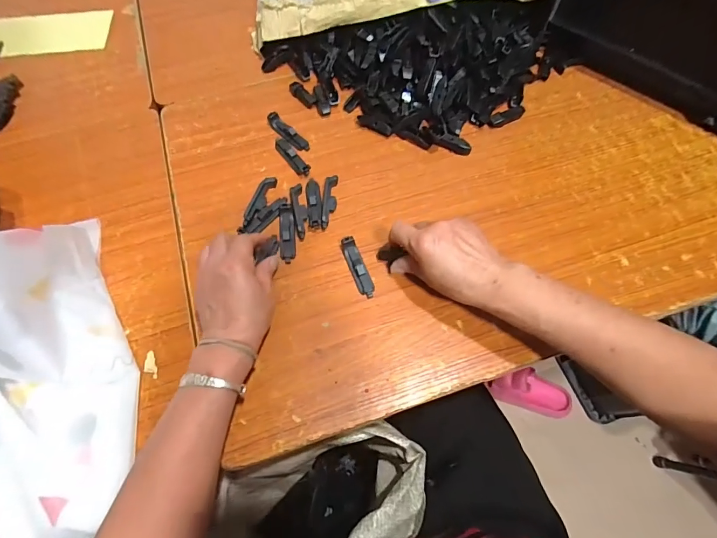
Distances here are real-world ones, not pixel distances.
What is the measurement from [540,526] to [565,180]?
415mm

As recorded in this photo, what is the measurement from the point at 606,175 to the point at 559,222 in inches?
4.08

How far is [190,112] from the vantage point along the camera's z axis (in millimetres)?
563

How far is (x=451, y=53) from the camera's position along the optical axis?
536mm

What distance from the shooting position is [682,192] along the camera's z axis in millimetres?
502

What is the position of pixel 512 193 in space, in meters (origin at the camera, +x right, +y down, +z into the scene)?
(0.198, -0.097, 0.504)

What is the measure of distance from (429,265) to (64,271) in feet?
1.24

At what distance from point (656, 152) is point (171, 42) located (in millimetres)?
735

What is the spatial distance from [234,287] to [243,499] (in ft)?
1.02

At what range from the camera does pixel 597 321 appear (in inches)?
13.00

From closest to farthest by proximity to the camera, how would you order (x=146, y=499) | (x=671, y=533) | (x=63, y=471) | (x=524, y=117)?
(x=146, y=499) < (x=63, y=471) < (x=524, y=117) < (x=671, y=533)

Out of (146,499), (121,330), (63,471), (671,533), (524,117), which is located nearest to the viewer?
(146,499)

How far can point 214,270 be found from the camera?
15.16 inches

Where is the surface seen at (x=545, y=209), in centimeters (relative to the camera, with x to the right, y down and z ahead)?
(23.5, -7.4, 49.3)

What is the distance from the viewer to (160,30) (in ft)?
2.09

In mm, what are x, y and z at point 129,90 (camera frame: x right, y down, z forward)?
(-340, -265, 582)

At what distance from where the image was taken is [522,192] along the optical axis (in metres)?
0.51

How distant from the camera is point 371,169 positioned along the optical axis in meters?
0.52

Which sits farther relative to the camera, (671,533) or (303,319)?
(671,533)

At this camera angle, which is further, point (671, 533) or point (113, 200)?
point (671, 533)

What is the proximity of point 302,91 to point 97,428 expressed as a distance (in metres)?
0.48

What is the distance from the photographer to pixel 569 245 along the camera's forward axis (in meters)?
0.47

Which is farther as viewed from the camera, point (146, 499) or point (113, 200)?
point (113, 200)
